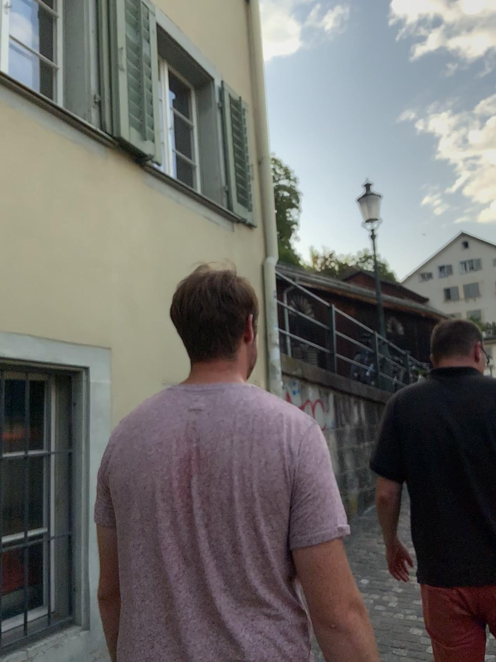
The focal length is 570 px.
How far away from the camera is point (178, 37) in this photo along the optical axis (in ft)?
14.3

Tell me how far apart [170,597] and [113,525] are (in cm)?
17

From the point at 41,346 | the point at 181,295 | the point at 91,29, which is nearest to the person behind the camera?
the point at 181,295

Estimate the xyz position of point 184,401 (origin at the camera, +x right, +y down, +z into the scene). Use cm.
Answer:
(-12, 14, 110)

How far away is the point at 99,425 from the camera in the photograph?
306 cm

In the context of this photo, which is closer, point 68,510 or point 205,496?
point 205,496

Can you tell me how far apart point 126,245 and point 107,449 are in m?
2.56

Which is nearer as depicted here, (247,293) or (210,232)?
(247,293)

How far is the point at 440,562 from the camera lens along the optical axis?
1.75 m

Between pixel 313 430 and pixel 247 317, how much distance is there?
11.3 inches

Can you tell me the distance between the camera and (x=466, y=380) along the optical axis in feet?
6.22

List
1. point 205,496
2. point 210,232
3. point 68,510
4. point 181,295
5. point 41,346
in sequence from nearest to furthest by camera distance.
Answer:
1. point 205,496
2. point 181,295
3. point 41,346
4. point 68,510
5. point 210,232

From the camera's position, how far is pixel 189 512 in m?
1.02

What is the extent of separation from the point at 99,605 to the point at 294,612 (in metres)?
0.40

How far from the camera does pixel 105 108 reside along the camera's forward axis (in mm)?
3438

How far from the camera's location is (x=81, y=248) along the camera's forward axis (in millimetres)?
3163

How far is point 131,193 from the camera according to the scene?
3626mm

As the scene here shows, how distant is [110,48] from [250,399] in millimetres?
3142

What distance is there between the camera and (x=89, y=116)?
135 inches

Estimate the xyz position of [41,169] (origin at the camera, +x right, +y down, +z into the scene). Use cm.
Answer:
(-107, -84, 295)

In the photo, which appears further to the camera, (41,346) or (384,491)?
(41,346)

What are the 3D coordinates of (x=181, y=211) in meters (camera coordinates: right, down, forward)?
(-0.49, -0.87, 4.16)

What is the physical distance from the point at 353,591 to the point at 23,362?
2.30 meters
